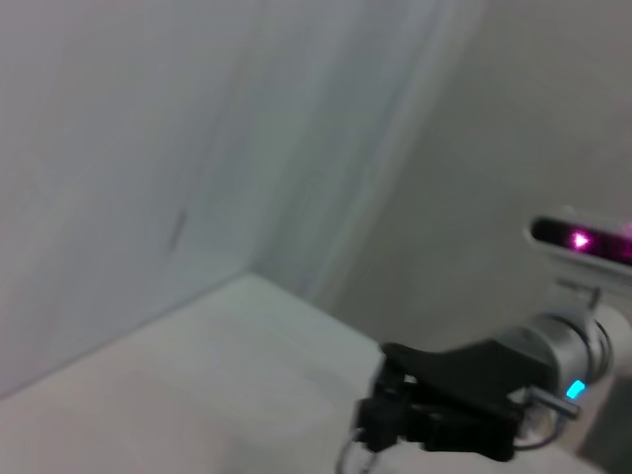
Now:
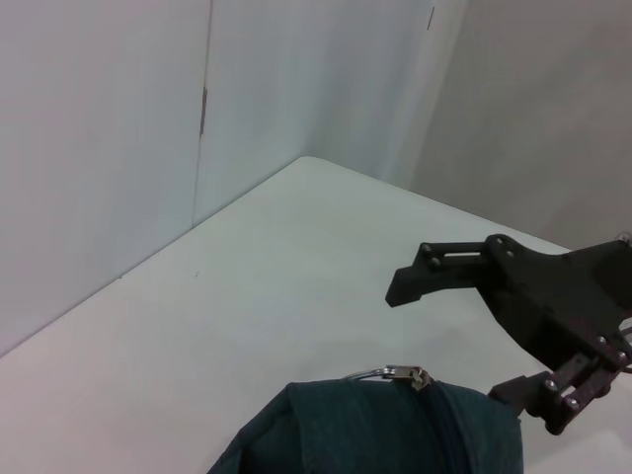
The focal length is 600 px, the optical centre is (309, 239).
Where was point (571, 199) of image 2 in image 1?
[470, 343]
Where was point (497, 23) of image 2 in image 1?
[424, 178]
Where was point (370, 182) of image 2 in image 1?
[301, 304]
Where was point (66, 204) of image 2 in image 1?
[42, 296]
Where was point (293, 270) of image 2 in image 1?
[224, 379]
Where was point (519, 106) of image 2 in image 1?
[435, 252]
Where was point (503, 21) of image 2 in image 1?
[429, 178]
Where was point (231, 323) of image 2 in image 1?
[162, 423]
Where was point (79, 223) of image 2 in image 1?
[47, 313]
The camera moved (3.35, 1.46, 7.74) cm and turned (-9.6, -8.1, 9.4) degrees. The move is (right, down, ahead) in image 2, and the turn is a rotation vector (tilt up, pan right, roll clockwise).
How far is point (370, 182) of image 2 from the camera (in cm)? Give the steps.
Same point in image 1: (301, 304)
Lens distortion: small
With the camera's turn undone = (301, 304) rotated by (9.6, 8.1, -9.4) degrees = (388, 197)
Shift in x = 388 − 370 = 18 px
Pixels from centre = 388 − 309 = 79 px
Depth = (focal length × move right − pixels from centre × move ahead) / shift = (600 × 3.35 − 79 × 7.74) / 18 = (2010 − 611.46) / 18 = 1398.54 / 18 = 77.7 cm
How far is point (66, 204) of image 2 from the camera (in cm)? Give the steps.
Same point in image 1: (42, 296)
Lens distortion: small
With the camera's turn undone = (42, 296) rotated by (9.6, 8.1, -9.4) degrees = (143, 229)
Shift in x = 143 − 66 = 77 px
Pixels from centre = 143 − 309 = -166 px
Depth = (focal length × move right − pixels from centre × move ahead) / shift = (600 × 3.35 − (-166) × 7.74) / 77 = (2010 − (-1284.84)) / 77 = 3294.84 / 77 = 42.8 cm
